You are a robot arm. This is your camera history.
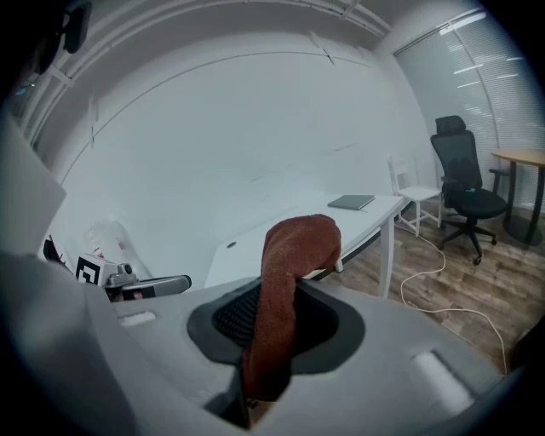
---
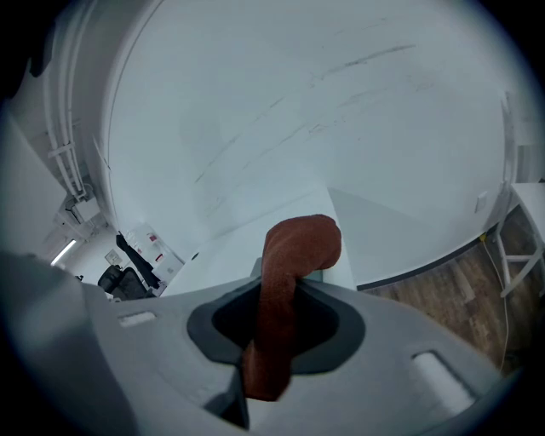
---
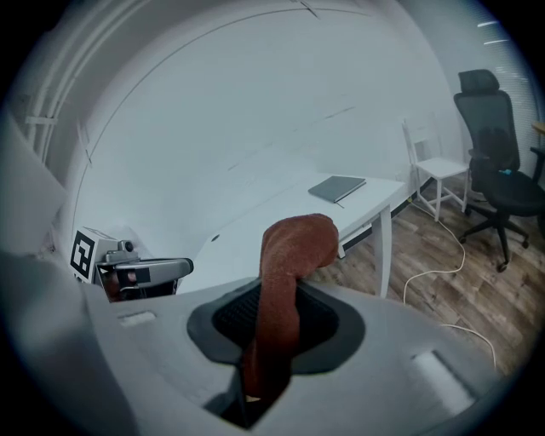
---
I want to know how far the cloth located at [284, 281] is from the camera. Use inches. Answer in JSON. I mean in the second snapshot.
{"estimate_in": 3.6}
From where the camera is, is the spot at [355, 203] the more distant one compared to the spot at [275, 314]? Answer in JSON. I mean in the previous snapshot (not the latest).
{"estimate": true}
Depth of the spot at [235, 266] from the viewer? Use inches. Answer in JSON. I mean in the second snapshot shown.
{"estimate_in": 13.9}
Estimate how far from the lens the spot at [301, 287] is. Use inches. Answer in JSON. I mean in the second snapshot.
{"estimate_in": 3.4}
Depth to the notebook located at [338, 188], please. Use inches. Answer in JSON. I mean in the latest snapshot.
{"estimate_in": 18.4}
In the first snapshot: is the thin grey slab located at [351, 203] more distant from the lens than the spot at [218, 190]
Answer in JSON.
{"estimate": false}
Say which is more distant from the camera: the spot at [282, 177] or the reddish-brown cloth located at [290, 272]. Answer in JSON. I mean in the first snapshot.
{"estimate": "spot at [282, 177]"}
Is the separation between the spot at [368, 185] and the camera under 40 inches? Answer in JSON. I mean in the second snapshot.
{"estimate": true}
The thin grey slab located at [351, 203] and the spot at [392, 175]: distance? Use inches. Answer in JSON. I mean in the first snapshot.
{"estimate_in": 49.6}
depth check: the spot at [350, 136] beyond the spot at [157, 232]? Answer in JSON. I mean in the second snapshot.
{"estimate": false}
